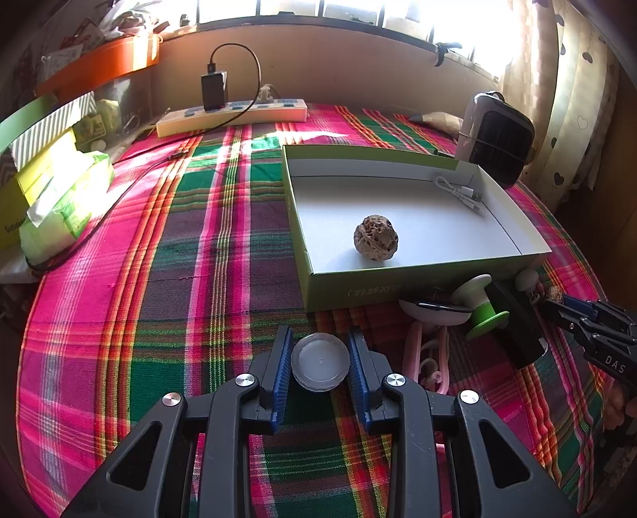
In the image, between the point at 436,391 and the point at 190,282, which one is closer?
the point at 436,391

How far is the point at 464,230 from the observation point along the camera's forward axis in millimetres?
206

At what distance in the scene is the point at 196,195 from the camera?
0.199 m

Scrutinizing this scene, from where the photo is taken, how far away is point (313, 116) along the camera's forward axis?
0.375 meters

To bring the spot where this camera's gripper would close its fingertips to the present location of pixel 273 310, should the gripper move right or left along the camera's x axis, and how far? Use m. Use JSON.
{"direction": "left", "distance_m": 0.025}

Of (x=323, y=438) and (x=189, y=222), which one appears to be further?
(x=189, y=222)

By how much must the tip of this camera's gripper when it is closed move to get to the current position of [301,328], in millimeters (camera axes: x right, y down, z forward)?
(-9, -3, 3)

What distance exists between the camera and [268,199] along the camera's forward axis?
0.200m

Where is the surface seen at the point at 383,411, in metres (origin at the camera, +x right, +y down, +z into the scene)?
(0.021, 0.044, 0.066)

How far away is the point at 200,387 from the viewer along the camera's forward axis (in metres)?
0.106

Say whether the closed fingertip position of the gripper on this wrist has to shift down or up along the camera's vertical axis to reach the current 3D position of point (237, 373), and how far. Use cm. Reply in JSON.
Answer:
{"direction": "down", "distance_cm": 1.8}

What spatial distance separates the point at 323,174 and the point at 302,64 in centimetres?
41.3

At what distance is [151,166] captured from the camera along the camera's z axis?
23.3 cm

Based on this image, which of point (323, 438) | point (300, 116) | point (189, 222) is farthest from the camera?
point (300, 116)

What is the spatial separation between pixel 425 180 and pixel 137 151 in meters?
0.416

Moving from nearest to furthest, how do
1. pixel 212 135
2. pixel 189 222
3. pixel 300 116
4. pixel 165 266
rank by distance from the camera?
pixel 165 266
pixel 189 222
pixel 212 135
pixel 300 116

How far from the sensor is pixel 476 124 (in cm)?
23.3

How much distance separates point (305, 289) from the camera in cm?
12.7

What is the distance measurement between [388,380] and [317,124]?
0.383 m

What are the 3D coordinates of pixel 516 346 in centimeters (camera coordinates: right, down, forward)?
(13.4, 5.1, 12.0)

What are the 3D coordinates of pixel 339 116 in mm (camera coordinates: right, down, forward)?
(39, -282, 387)

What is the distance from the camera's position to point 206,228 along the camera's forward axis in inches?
6.95

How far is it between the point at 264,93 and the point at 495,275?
1.361ft

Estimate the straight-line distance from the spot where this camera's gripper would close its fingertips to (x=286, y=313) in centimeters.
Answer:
2.2

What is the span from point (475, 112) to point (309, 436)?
38.2cm

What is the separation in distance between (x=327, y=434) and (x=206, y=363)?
0.236ft

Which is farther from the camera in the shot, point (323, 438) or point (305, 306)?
point (305, 306)
